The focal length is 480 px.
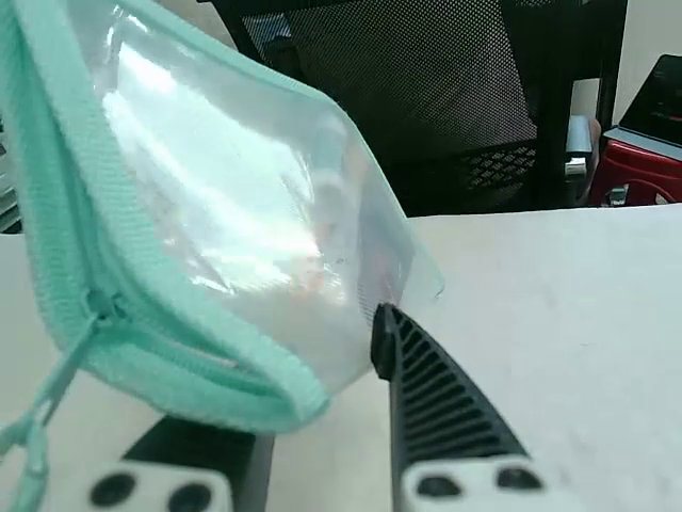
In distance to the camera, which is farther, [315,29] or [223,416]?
[315,29]

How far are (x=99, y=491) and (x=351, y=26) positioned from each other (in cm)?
66.9

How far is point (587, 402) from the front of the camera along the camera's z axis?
0.315m

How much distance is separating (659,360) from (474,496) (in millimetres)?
323

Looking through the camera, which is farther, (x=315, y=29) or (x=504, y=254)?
(x=315, y=29)

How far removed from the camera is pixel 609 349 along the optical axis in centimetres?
34.8

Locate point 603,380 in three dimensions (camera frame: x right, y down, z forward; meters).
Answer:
(0.170, 0.084, 0.327)

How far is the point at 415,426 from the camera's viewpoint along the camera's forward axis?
0.094 m

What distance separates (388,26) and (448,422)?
63.9 cm

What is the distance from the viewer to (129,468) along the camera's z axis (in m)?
0.075

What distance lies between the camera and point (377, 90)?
71.3 centimetres

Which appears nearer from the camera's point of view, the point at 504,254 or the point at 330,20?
the point at 504,254

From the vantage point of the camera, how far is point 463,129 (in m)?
0.745

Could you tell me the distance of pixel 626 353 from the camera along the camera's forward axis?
1.124ft

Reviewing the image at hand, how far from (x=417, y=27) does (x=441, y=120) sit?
0.147 m

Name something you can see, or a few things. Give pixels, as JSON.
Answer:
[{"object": "black mesh chair", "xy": [448, 96]}, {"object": "zip slider", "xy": [101, 309]}]

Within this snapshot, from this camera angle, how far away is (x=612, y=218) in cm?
47.9

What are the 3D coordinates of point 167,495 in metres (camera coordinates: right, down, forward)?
(-0.028, 0.036, 0.073)
